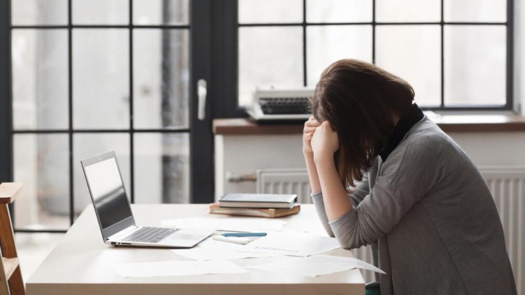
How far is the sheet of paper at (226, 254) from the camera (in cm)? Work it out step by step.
Opposite edges: (178, 254), (269, 254)
Real size parallel to the image plane ≈ 24.6 cm
Apparent size = 269 - 178 = 91 px
Focal length ≈ 1340 px
Distance = focal length · real size / apparent size = 1340 · 24.6 / 91 = 362.2 cm
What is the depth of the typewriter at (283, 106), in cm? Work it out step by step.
Opposite edges: (245, 109), (310, 107)
Real size parallel to the image plane ≈ 23.5 cm
Apparent size = √((310 - 245)² + (109 - 107)²) = 65 px
Distance = focal length · real size / apparent size = 1340 · 23.5 / 65 = 484.5 cm
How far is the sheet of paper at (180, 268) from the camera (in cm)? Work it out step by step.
Opposite edges: (116, 271), (239, 266)
Real size parallel to the image plane ≈ 31.9 cm
Apparent size = √((239 - 116)² + (271 - 266)²) = 123 px
Distance = focal length · real size / apparent size = 1340 · 31.9 / 123 = 347.5 cm
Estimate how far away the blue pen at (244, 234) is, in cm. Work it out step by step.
Opposite edges: (222, 235), (267, 234)
Real size parallel to the image plane ≈ 12.8 cm
Apparent size = √((267 - 222)² + (235 - 234)²) = 45 px
Distance = focal length · real size / apparent size = 1340 · 12.8 / 45 = 381.2 cm
